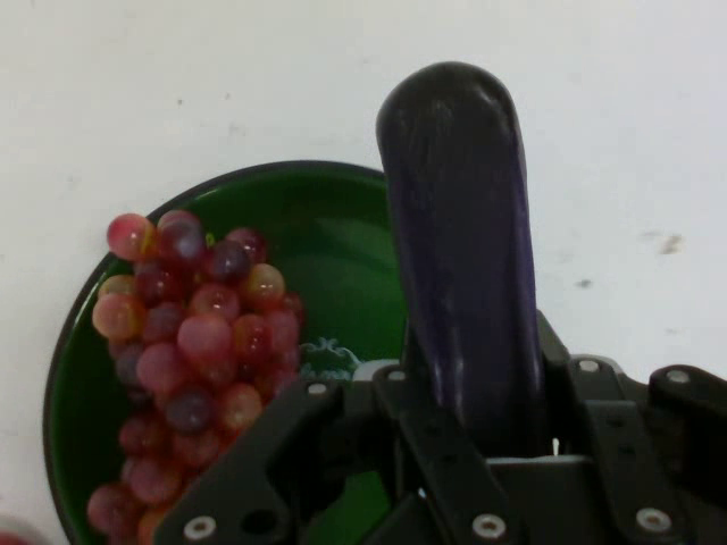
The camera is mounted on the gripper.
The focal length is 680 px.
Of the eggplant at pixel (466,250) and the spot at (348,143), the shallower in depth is the eggplant at pixel (466,250).
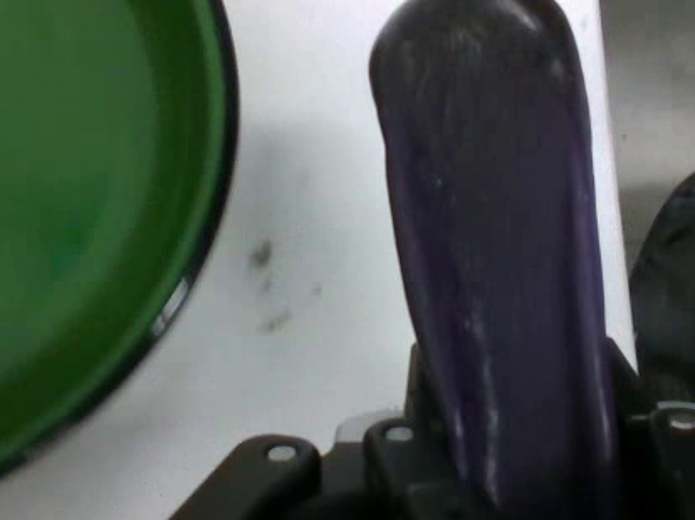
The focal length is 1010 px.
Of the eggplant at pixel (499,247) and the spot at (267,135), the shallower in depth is the eggplant at pixel (499,247).
